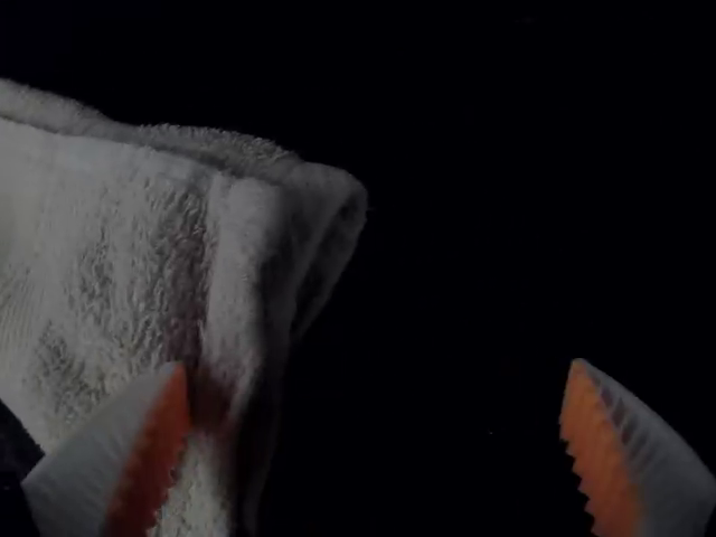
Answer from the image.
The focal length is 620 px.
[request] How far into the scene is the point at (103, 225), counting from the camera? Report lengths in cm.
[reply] 12.6
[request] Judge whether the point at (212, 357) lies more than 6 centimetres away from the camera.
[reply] yes
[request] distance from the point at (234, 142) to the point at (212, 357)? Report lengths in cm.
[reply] 4.6
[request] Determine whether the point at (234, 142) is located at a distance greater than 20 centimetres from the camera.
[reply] no
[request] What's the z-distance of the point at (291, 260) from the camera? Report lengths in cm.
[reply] 11.3
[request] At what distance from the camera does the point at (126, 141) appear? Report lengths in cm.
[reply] 13.1
